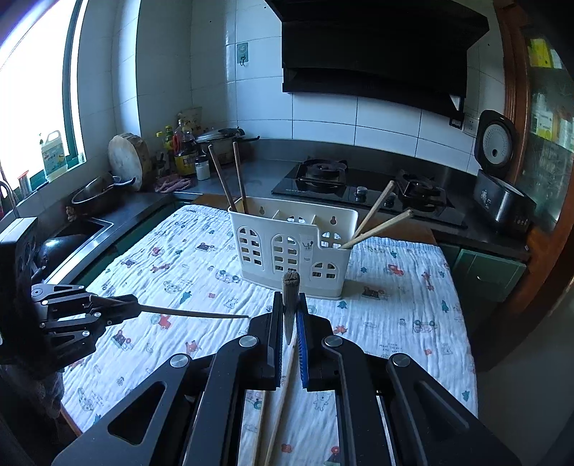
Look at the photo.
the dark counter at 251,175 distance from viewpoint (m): 0.947
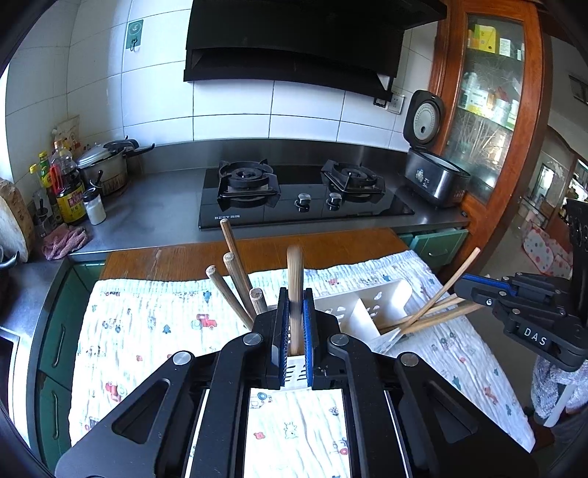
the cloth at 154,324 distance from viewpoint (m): 0.313
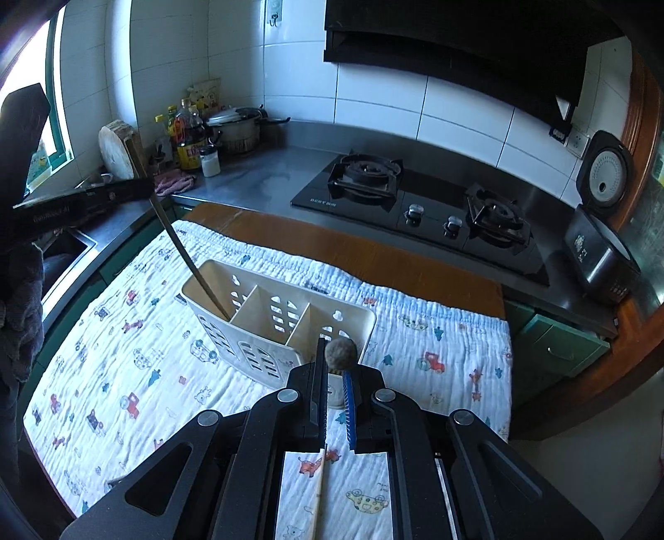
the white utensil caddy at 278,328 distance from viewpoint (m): 0.309
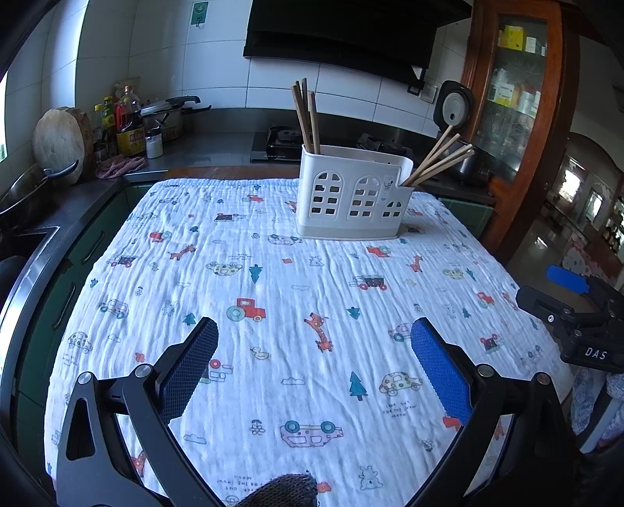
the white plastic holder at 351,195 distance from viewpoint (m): 0.355
